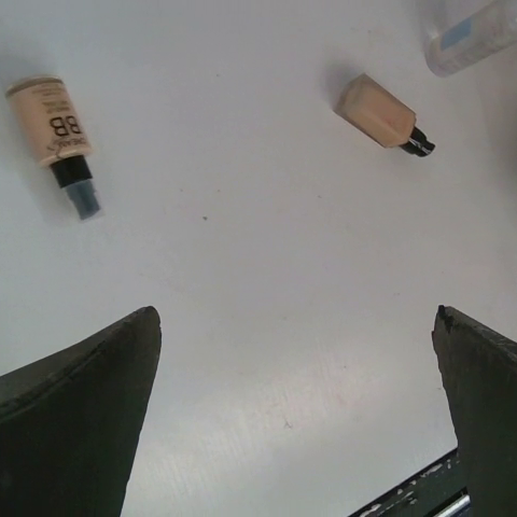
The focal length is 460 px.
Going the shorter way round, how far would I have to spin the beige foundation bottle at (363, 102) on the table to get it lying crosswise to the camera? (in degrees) 28
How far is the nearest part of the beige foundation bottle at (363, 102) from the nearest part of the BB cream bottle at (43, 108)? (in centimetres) 21
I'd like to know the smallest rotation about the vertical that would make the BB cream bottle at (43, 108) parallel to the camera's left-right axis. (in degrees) 67
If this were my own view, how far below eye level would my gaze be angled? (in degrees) 70
